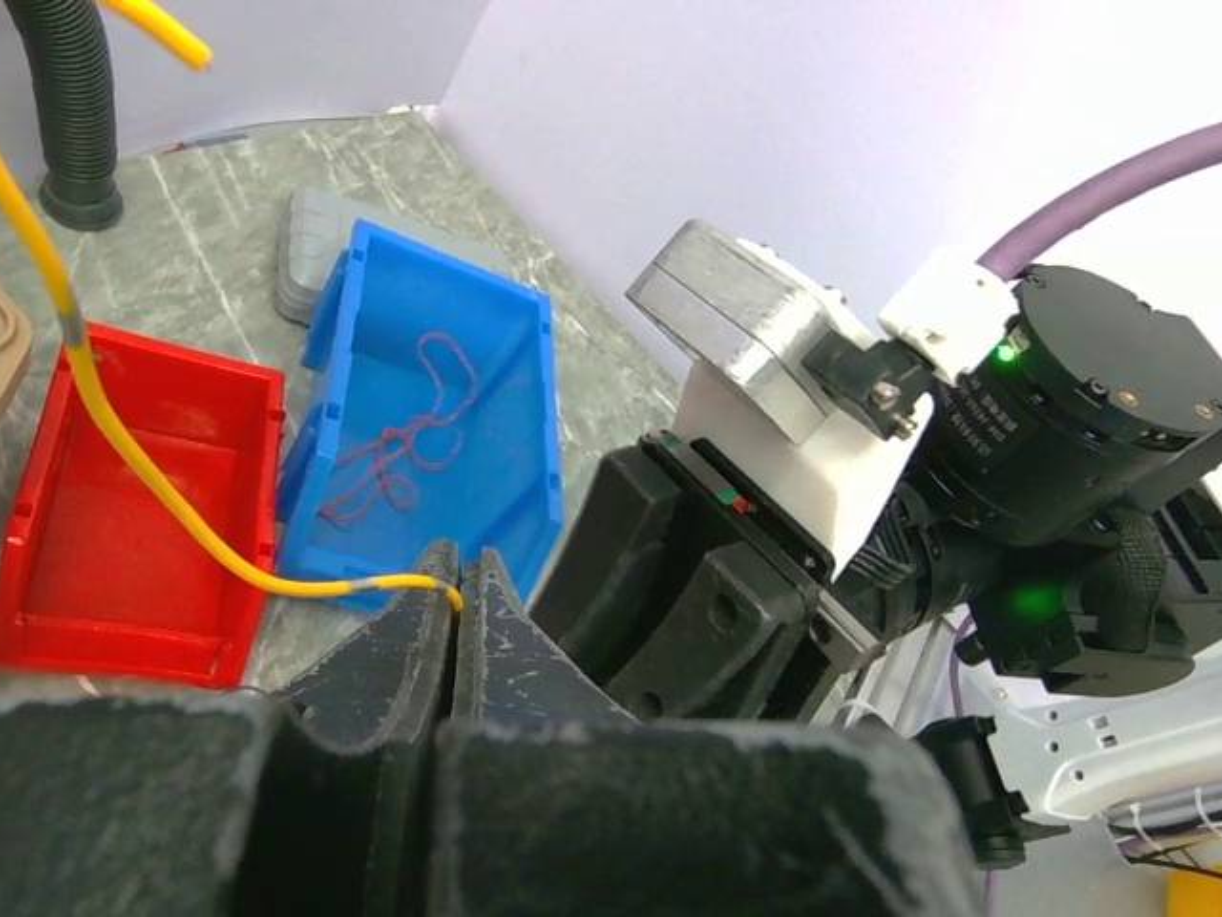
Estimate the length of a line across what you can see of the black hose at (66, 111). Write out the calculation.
Physical span: about 4.6 cm
Edge pixels: (38, 117), (113, 104)
Span in pixels = sqrt((113 - 38)^2 + (117 - 104)^2) = 76 px
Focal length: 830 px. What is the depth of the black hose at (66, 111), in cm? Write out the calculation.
Depth = focal length * physical span / span in pixels = 830 * 4.6 / 76 = 50.2 cm
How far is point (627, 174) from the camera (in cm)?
81.8
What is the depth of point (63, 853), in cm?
3.0
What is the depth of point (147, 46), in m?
0.589
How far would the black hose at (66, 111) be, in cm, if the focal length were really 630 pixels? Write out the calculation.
Depth = focal length * physical span / span in pixels = 630 * 4.6 / 76 = 38.1 cm
